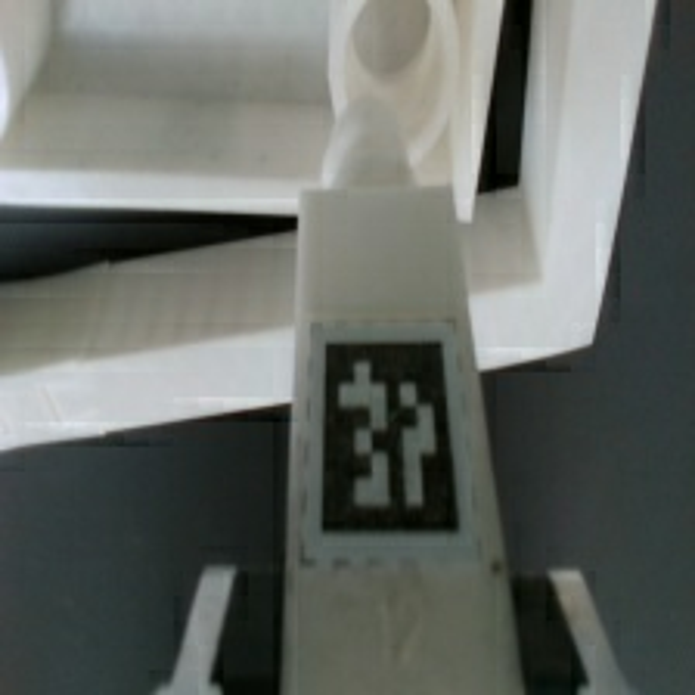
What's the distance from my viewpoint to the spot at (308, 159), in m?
approximately 0.143 metres
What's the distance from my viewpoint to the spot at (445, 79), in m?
approximately 0.127 metres
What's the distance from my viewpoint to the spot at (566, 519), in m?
approximately 0.256 metres
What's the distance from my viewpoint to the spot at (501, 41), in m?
approximately 0.153 metres
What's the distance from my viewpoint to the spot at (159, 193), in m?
approximately 0.137 metres
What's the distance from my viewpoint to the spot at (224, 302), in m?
approximately 0.169 metres
